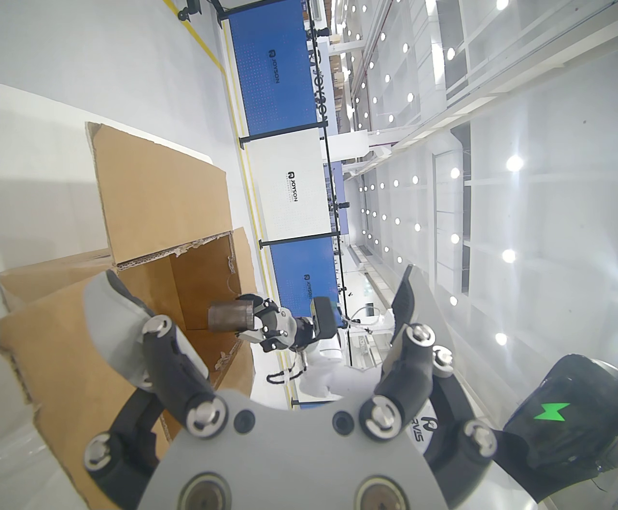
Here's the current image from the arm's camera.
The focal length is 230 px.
[request] Can you tell how far the surface at (x=372, y=255) is from the camera in cm? Use a full sentence.
[reply] The surface at (x=372, y=255) has a depth from the camera of 782 centimeters.
[request] Give me the depth of the surface at (x=49, y=288). Answer in cm. Use a full sentence.
[reply] Measured from the camera, the surface at (x=49, y=288) is 21 centimeters away.
[request] Given 50 centimeters, is the box at (x=159, y=213) nearer the camera than that? Answer yes or no.
[reply] yes
